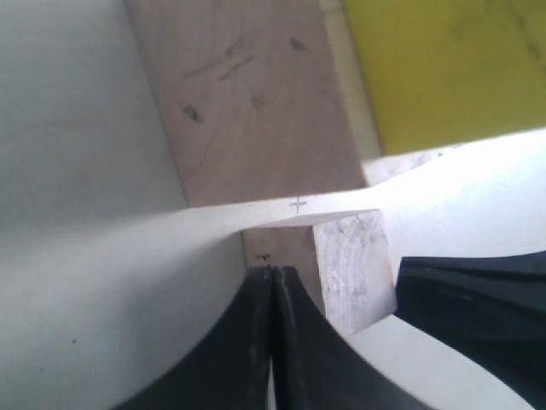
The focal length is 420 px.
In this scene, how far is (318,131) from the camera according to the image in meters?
0.097

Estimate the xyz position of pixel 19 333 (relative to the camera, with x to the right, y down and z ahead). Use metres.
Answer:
(-0.068, 0.040, 0.114)

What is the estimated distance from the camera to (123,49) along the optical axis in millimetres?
140

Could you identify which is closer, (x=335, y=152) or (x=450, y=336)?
(x=335, y=152)

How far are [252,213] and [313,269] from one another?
42mm

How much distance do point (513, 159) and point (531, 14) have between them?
31.8 cm

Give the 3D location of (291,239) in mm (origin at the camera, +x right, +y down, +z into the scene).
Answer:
(7, 18, 142)

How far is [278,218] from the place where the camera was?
17.8 cm

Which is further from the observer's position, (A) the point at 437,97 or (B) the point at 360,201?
(B) the point at 360,201

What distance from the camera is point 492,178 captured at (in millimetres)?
317

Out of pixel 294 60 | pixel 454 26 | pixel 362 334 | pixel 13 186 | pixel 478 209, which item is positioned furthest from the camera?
pixel 478 209

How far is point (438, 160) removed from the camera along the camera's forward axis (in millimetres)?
268

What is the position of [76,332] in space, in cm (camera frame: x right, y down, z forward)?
(-5.7, 4.3, 12.3)

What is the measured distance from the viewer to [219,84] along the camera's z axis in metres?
0.118

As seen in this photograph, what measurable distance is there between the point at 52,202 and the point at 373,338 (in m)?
0.161

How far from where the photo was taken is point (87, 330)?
0.125 m

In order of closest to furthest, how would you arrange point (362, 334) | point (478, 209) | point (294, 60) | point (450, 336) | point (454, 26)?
point (454, 26), point (294, 60), point (450, 336), point (362, 334), point (478, 209)

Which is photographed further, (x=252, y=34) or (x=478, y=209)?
(x=478, y=209)

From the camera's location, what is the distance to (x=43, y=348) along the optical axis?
0.387 feet

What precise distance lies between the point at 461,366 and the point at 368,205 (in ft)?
0.425

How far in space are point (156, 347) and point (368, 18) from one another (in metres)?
0.116

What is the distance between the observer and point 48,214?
0.398ft

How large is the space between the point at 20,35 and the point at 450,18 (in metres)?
0.113
